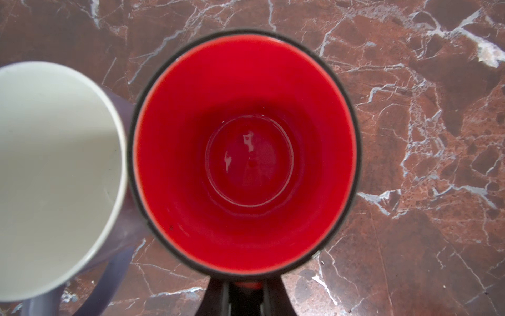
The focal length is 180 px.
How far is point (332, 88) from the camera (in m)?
0.069
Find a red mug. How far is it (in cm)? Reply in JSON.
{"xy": [244, 147], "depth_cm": 14.2}
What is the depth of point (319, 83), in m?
0.074
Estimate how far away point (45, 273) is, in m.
0.072
